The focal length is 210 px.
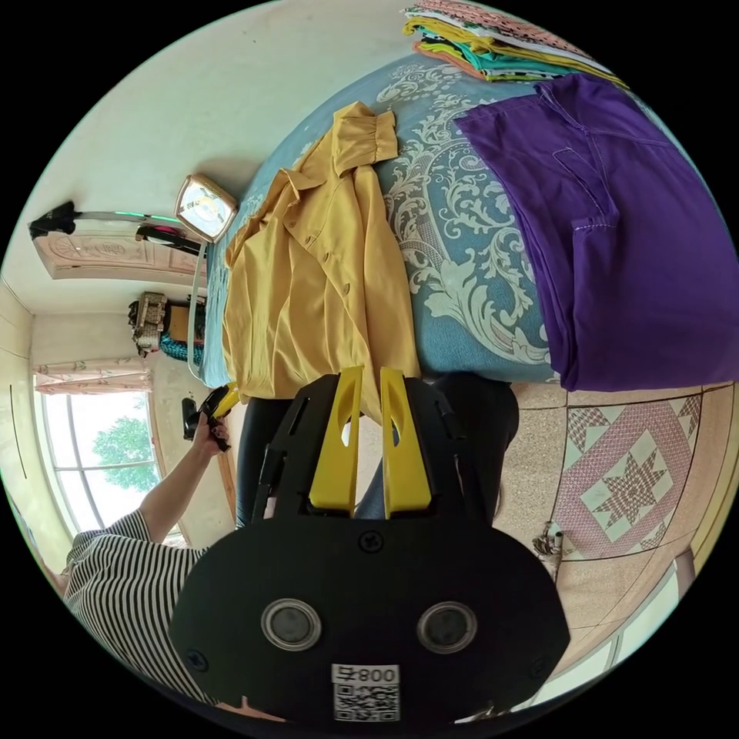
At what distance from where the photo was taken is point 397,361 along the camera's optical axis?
0.864 feet

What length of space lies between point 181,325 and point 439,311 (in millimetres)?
3011

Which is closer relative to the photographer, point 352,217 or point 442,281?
point 442,281

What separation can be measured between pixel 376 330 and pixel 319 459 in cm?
22.2

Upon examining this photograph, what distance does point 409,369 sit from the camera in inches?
10.15

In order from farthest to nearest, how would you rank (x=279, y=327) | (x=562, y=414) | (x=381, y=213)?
(x=562, y=414)
(x=279, y=327)
(x=381, y=213)

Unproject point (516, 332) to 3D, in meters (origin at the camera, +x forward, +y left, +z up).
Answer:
(0.186, -0.147, 0.044)

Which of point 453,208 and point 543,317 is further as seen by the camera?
point 453,208

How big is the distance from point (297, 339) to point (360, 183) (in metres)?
0.304

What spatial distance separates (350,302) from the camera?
0.277 m

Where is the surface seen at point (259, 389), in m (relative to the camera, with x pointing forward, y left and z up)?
(0.511, 0.288, -0.031)

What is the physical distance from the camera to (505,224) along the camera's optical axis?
0.179 m

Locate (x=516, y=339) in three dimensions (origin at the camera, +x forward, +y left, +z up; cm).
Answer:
(18.7, -14.9, 3.8)

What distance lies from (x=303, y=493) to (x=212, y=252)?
1.673 meters

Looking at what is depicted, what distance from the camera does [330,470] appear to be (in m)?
0.067

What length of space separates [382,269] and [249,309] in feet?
1.681

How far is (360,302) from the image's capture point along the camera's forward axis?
0.274m

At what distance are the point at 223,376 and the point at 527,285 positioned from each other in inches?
41.03

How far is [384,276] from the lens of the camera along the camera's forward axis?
258 millimetres

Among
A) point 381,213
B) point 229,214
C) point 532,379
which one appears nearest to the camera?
point 532,379

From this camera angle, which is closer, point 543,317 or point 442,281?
point 543,317

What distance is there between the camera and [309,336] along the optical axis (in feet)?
1.170

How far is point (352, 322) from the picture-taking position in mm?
299
